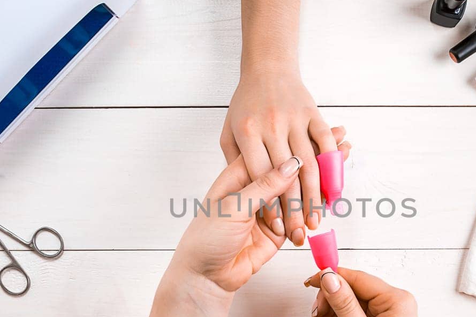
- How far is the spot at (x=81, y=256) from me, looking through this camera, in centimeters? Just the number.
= 57.9
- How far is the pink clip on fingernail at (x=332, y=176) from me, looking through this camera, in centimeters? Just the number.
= 51.2
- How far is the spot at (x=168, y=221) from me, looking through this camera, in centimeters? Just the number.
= 58.1
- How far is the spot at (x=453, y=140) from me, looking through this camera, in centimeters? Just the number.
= 58.4
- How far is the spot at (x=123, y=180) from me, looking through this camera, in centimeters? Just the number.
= 58.4
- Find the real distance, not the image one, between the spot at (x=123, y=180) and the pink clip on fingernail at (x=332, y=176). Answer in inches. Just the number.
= 7.9
